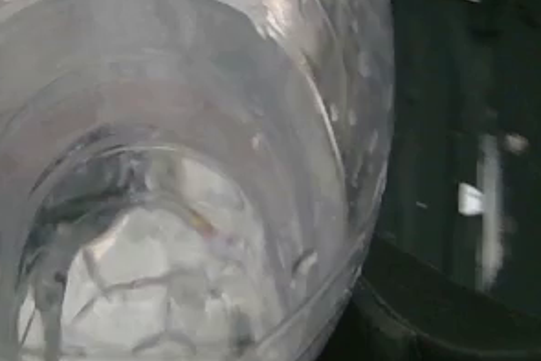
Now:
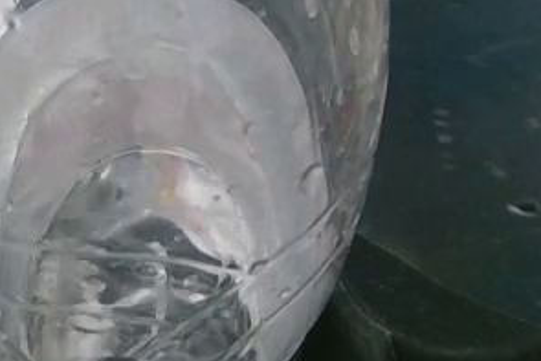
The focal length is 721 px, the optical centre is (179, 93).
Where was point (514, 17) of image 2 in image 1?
out of view
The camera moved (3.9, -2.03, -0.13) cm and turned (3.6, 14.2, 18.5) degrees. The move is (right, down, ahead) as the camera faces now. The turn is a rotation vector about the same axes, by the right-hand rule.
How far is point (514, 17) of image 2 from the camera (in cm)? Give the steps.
Same point in image 1: out of view, so can't triangulate
Depth by eye ~ 41.6 cm
